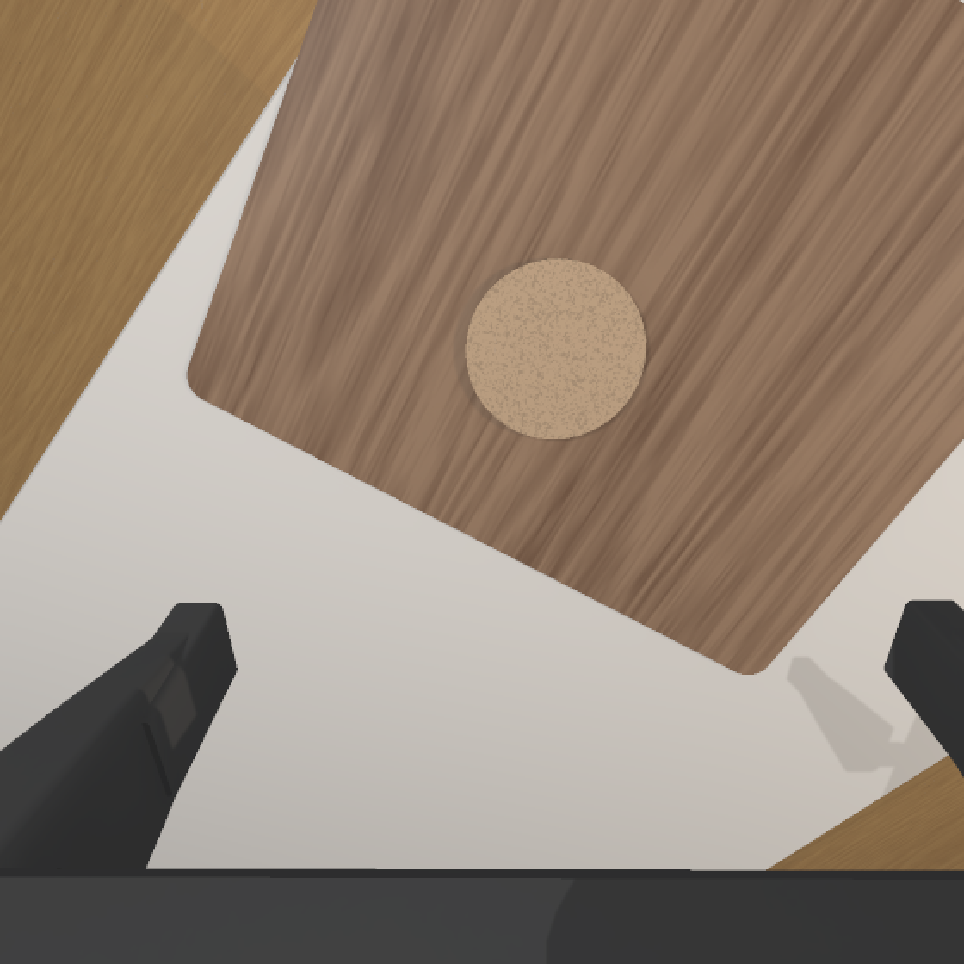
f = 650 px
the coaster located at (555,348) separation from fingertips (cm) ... 26.9
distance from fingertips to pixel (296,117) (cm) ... 31.9
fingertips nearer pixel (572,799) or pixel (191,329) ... pixel (191,329)
